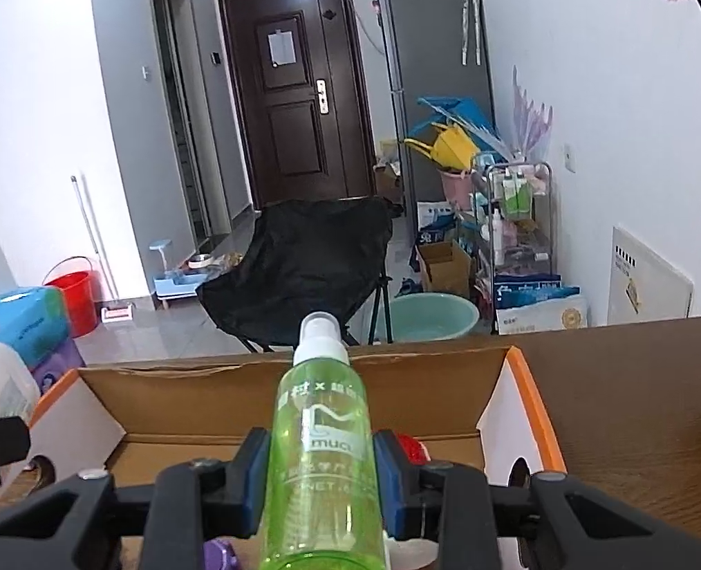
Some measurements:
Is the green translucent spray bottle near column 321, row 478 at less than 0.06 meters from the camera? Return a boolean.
false
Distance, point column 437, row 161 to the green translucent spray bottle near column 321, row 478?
2.60 meters
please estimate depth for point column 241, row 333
1.41 meters
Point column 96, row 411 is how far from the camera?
0.36 meters
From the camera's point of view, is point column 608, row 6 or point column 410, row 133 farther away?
point column 410, row 133
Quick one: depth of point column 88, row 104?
2.33 meters
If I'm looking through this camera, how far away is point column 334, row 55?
4.23 meters
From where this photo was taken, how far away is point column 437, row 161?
2.58 meters
